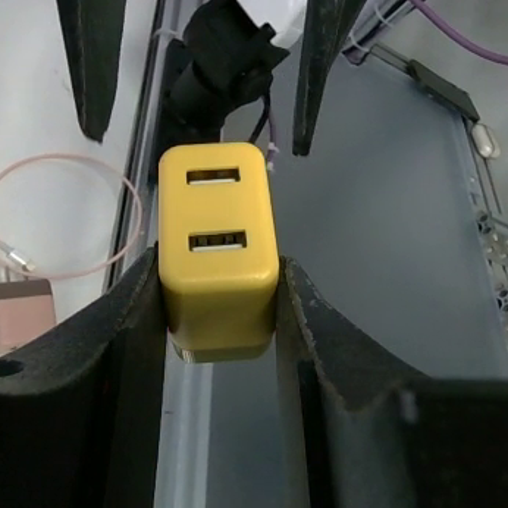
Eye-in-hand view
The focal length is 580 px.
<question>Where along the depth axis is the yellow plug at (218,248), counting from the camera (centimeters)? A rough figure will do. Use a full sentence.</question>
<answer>The z-distance from the camera to the yellow plug at (218,248) is 12cm.</answer>
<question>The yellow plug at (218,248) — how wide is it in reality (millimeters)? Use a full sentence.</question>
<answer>Side to side, the width of the yellow plug at (218,248) is about 25mm.</answer>
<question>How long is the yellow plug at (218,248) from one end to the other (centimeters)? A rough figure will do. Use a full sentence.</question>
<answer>A ruler laid along the yellow plug at (218,248) would read about 5cm.</answer>
